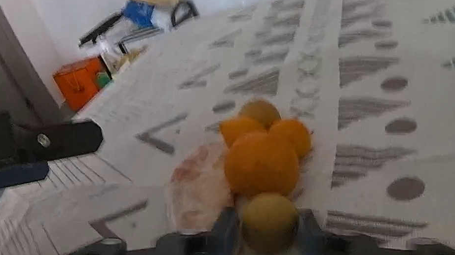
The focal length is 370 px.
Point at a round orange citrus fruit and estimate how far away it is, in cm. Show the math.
Position in the image: (292, 131)
Opposite edges: (277, 121), (310, 149)
Size in pixels = √((310 − 277)² + (149 − 121)²) = 43 px
Real size ≈ 2.5 cm
Distance from the camera = focal length × real size ÷ size in pixels = 370 × 2.5 ÷ 43 = 21.5 cm
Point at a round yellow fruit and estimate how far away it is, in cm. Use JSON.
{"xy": [268, 215], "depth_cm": 13.5}
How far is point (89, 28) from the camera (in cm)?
213.6
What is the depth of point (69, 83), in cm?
229.9
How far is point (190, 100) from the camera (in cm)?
31.2
